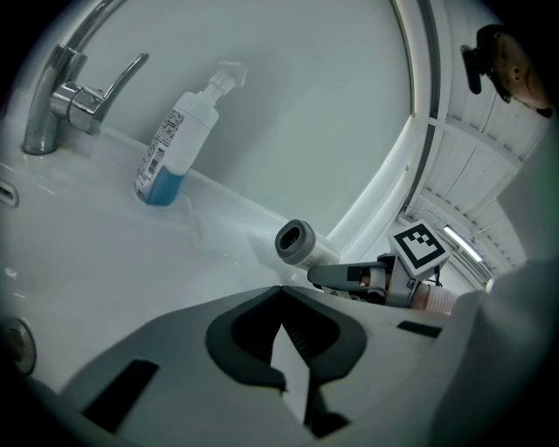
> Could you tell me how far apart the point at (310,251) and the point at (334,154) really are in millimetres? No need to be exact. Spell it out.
five hundred forty-eight millimetres
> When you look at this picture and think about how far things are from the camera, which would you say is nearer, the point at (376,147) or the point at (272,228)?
the point at (272,228)
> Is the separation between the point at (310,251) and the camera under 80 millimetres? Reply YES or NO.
NO
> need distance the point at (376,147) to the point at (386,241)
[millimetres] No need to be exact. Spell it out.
two thousand nine hundred sixty-four millimetres
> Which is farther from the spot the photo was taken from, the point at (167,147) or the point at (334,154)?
the point at (334,154)
